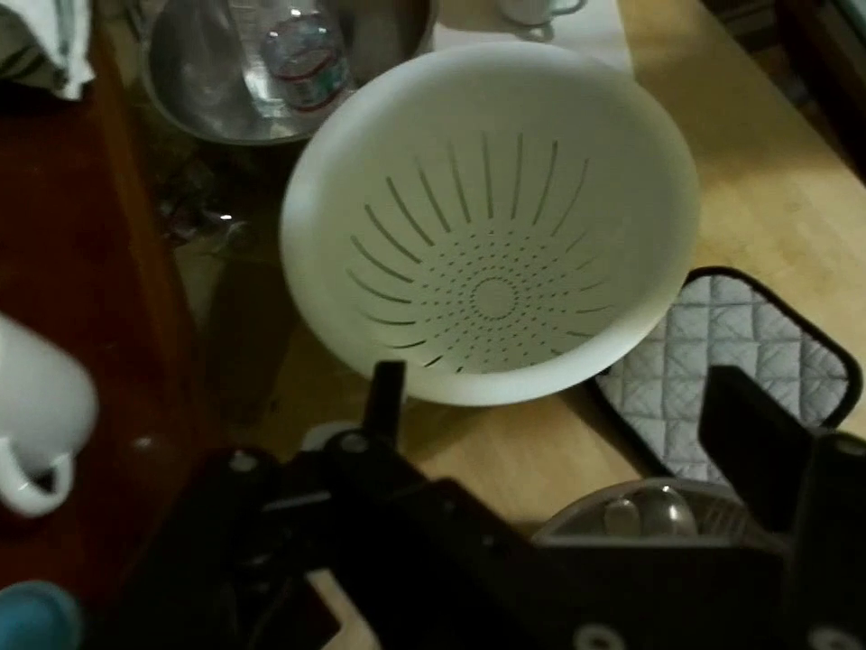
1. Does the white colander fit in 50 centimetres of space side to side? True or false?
true
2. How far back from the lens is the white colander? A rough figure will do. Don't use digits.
thirty-seven centimetres
